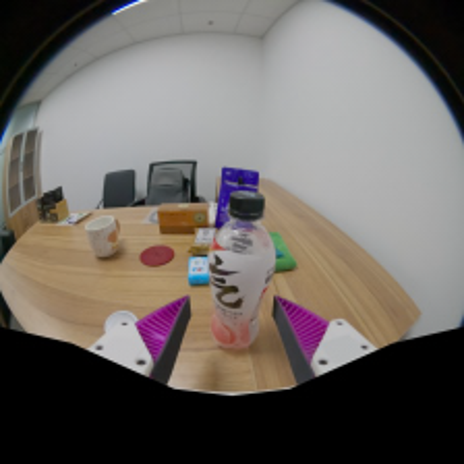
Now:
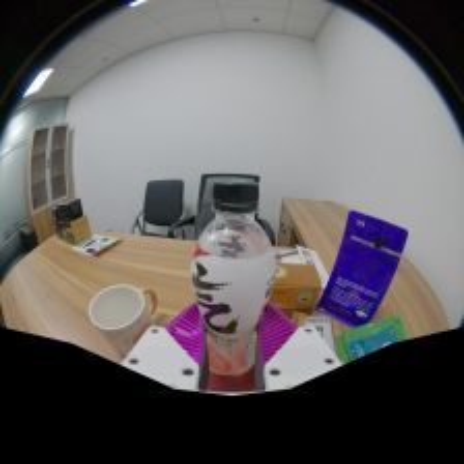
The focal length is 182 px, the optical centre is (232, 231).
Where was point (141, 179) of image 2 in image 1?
[100, 172]
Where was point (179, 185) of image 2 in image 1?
[131, 174]
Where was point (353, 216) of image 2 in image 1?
[224, 170]
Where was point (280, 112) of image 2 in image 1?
[218, 105]
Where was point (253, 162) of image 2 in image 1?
[193, 150]
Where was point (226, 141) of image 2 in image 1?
[171, 133]
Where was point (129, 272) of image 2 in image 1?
hidden
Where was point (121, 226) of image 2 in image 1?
hidden
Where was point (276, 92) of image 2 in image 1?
[216, 88]
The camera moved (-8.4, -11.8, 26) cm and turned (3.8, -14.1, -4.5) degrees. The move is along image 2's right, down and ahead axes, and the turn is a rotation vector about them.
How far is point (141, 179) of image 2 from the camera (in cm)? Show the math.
In image 1: (100, 172)
Lens distortion: too large to triangulate
Depth by eye ≈ 162.0 cm
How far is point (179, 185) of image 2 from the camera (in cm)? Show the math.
In image 1: (131, 174)
Lens distortion: too large to triangulate
Depth by eye ≈ 141.3 cm
